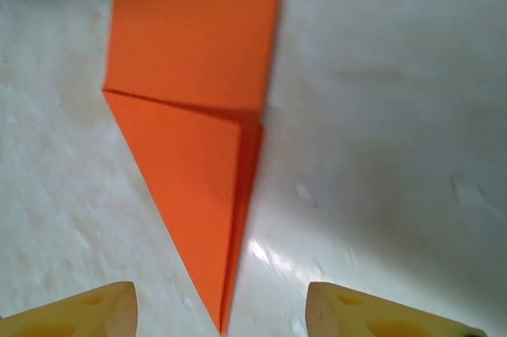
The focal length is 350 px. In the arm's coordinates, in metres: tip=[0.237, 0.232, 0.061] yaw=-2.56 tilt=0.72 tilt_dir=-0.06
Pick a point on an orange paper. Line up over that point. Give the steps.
Orange paper: pixel (195, 11)
Spot straight below the gripper: (298, 253)
Error right in the picture ≈ -0.047 m
Error up in the picture ≈ 0.100 m
Picture right, in the arm's axes = (cos(yaw), sin(yaw)) = (cos(-2.56), sin(-2.56)) = (-0.836, -0.549)
Picture up, in the arm's axes = (-sin(yaw), cos(yaw)) = (0.549, -0.836)
Move = error right × picture right + error up × picture up = -0.047 × (-0.836, -0.549) + 0.100 × (0.549, -0.836) = (0.094, -0.058) m
Goal = tip + move = (0.237, 0.232) + (0.094, -0.058) = (0.331, 0.174) m
Distance to move = √(0.094² + (-0.058)²) = 0.110 m
Lined up before the move (within 0.02 m)? 0.110 ≥ 0.02, so no
